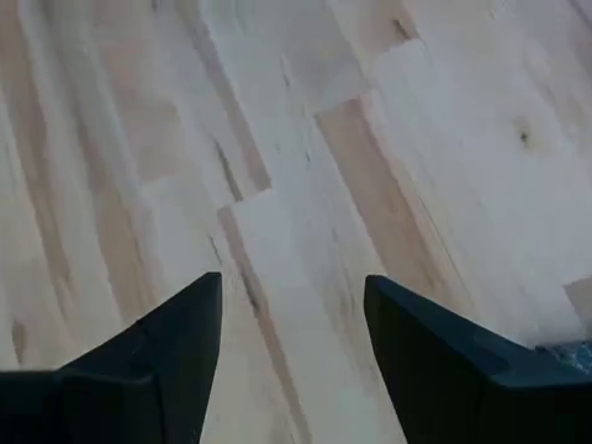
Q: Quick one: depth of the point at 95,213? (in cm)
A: 28.2 cm.
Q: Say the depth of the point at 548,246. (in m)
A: 0.247 m.
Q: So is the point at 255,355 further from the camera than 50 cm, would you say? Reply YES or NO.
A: NO.
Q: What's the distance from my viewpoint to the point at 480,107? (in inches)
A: 10.4 in.
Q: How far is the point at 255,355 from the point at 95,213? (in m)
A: 0.155 m.
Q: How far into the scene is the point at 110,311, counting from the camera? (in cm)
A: 26.9 cm.
